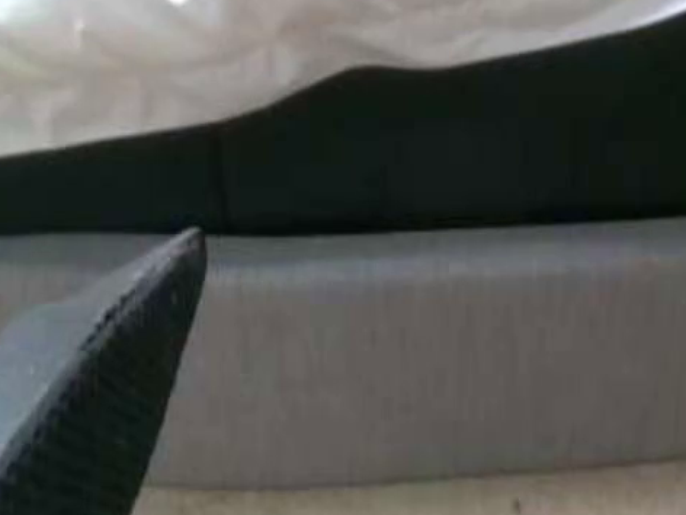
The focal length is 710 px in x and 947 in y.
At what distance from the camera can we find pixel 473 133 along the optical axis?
0.47 m

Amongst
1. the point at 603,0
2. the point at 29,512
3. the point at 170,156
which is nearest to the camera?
the point at 29,512

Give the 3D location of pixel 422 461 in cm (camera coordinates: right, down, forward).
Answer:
(6.2, 11.5, 54.0)

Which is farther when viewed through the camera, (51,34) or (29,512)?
(51,34)

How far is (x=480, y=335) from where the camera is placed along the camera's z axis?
0.48 meters

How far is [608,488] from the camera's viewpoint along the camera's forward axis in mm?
513

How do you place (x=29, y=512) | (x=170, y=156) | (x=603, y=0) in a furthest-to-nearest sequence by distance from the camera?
(x=170, y=156) > (x=603, y=0) > (x=29, y=512)

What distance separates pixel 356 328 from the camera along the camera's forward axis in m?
0.50

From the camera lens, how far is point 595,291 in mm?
455

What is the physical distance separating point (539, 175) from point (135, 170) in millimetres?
291

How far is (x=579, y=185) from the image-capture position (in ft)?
1.56

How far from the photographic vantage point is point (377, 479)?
0.55 m

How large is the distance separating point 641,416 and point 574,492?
2.58 inches

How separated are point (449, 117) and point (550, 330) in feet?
0.42

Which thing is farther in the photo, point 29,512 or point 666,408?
point 666,408

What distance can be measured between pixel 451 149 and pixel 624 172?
12.0 cm

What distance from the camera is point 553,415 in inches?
19.92

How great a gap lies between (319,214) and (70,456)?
1.438 feet

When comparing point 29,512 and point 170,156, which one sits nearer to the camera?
point 29,512

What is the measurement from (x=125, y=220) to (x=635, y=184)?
0.38 metres

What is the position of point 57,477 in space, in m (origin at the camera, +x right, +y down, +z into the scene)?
(-0.033, 0.019, 0.091)

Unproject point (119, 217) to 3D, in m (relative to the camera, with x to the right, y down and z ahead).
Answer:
(-0.163, -0.023, 0.567)

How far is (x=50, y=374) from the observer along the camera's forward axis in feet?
0.31
